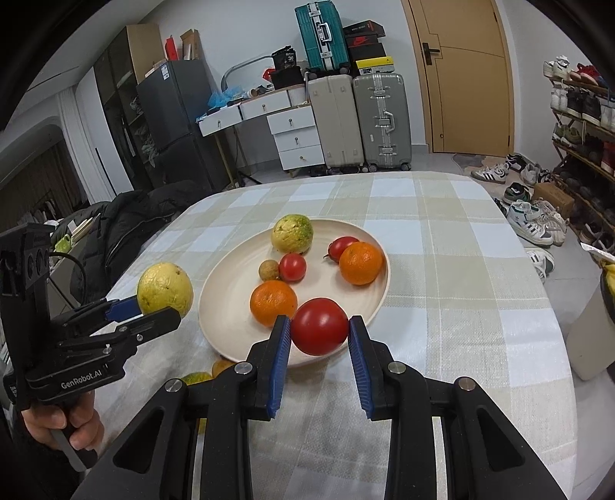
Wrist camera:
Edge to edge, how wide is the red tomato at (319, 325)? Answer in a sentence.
I'd estimate 3.0 centimetres.
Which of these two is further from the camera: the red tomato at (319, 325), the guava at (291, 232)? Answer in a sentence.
The more distant is the guava.
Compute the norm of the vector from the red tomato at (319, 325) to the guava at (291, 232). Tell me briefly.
16.3 centimetres or so.
